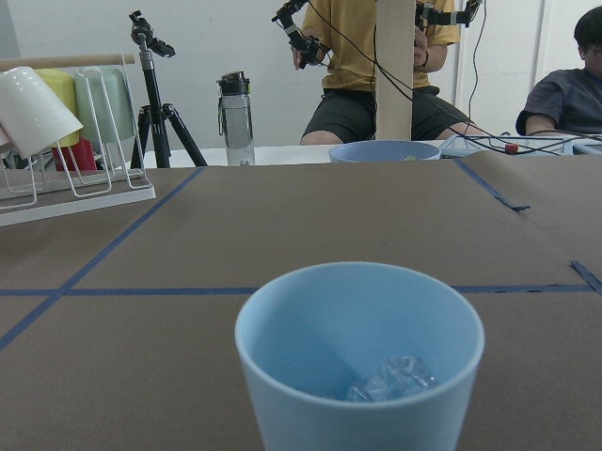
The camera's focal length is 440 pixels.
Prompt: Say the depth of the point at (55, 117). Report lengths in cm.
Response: around 48.4 cm

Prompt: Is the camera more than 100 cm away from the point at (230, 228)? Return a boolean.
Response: false

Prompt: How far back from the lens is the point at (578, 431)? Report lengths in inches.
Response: around 7.8 in

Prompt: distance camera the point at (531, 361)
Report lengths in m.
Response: around 0.244 m

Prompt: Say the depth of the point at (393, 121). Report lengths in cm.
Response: around 123.5 cm

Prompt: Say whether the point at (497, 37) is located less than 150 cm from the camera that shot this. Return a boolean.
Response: false

